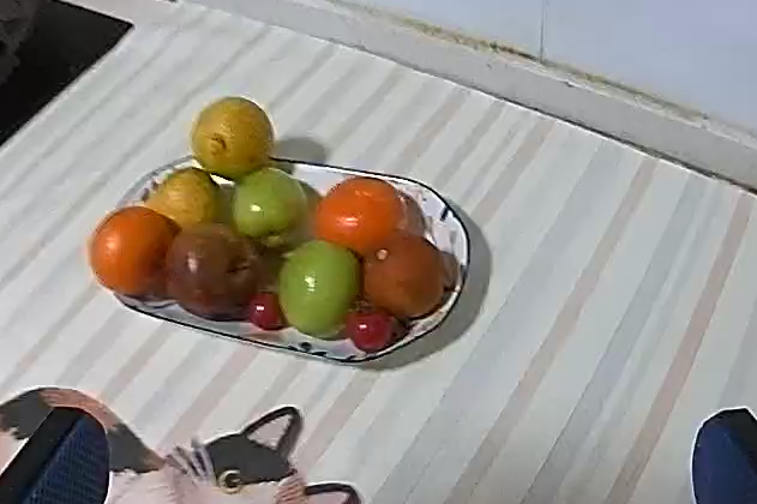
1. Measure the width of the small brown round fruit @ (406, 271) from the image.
52 millimeters
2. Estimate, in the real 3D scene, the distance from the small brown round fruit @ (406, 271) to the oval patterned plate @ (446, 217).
82 millimeters
